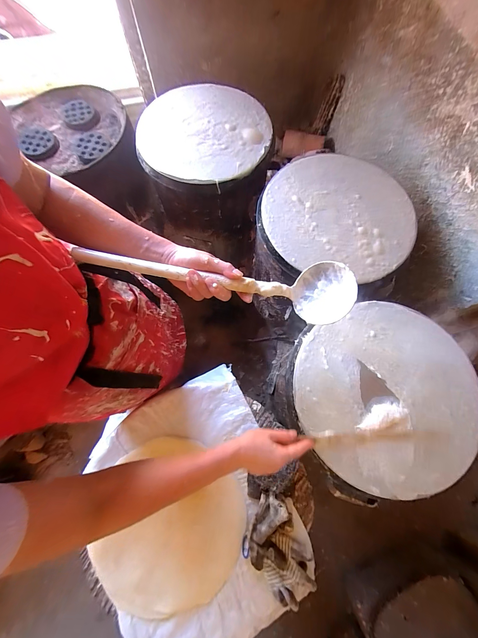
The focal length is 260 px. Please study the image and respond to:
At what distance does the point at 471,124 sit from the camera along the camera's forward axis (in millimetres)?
643

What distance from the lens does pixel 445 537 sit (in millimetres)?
1123

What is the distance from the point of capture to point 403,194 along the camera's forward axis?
718mm

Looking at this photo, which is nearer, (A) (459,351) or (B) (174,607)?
(A) (459,351)

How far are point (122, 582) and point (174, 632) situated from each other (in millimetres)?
164

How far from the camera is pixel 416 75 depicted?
797 mm

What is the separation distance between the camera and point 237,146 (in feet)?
2.511

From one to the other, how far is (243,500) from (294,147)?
1.540 meters

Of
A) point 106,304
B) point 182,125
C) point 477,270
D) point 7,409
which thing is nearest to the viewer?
point 7,409

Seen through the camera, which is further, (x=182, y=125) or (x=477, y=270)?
(x=182, y=125)

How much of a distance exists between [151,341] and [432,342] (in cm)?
61.4

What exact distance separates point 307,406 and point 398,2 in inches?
55.44

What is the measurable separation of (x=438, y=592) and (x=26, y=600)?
1.789m

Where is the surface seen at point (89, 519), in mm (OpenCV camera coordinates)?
(-177, 237, 309)

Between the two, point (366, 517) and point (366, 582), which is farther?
point (366, 517)

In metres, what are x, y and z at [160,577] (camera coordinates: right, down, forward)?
(-0.188, 0.621, 0.630)

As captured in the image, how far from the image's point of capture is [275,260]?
0.662m

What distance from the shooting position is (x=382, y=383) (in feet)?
1.762

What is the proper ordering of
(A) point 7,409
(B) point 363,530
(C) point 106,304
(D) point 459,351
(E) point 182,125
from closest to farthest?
(A) point 7,409
(C) point 106,304
(D) point 459,351
(E) point 182,125
(B) point 363,530

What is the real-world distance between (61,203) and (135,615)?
886mm

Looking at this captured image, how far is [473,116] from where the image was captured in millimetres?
645

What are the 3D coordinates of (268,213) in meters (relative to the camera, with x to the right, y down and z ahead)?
(0.074, -0.269, 0.665)

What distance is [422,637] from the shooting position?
2.907ft
